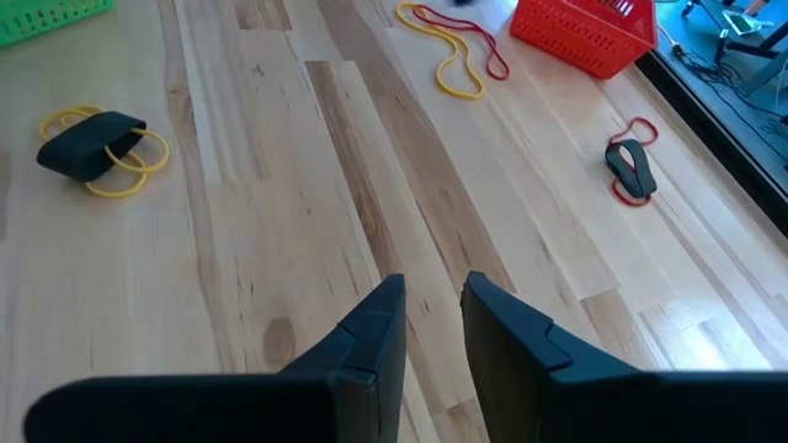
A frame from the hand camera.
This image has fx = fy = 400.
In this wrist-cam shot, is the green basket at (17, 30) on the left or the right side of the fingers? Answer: Left, no doubt.
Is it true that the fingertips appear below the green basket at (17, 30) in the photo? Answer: Yes.
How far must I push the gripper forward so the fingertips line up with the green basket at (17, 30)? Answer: I'd say 7 inches.
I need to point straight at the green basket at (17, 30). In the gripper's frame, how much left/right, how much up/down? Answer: It's 10 inches left and 3 inches up in the gripper's frame.
